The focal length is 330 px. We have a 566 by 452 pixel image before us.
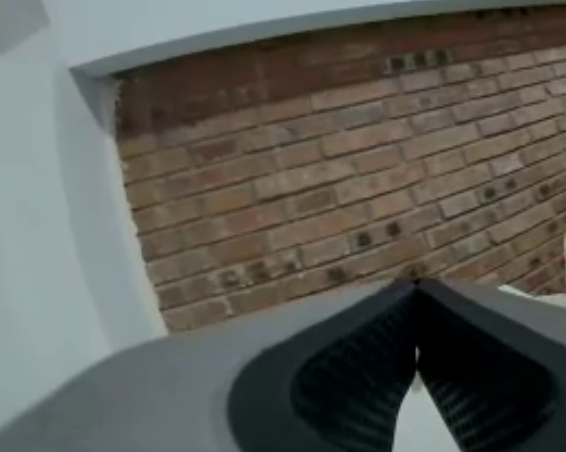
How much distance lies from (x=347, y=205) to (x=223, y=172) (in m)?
0.304

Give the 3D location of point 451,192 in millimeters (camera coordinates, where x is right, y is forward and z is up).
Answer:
(429, 781, 71)

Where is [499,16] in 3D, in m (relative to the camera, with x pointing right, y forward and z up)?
(0.632, 0.705, 0.629)

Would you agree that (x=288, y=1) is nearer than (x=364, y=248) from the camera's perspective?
Yes

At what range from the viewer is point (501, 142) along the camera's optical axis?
75.6 centimetres

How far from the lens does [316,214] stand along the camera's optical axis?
31.79 inches

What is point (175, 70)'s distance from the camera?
31.26 inches

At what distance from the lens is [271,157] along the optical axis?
0.800m

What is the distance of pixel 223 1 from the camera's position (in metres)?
0.617

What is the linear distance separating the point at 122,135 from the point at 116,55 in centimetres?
21.3

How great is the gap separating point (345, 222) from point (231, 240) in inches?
10.55

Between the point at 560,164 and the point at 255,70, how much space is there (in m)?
0.938

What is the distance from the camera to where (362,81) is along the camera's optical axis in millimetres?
765

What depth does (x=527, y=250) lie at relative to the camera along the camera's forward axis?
0.785 m

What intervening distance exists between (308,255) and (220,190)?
0.253 metres

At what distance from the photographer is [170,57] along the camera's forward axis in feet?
2.390

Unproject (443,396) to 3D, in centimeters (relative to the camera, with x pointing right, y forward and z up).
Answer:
(4.2, 9.1, -5.4)

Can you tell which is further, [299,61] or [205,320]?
[205,320]

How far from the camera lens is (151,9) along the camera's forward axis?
0.627 m

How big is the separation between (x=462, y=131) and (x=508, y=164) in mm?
174
